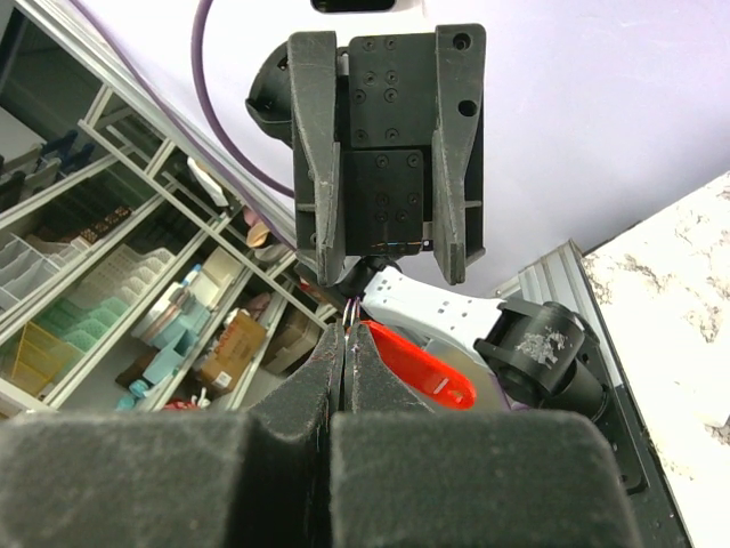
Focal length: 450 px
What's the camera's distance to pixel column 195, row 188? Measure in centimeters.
Pixel column 195, row 188 sits about 253.4cm away.
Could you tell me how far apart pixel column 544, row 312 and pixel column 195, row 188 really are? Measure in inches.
roughly 97.2in
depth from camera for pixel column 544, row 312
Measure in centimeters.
41.2cm from the camera.
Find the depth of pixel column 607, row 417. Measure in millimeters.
Around 438mm.
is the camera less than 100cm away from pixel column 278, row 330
no
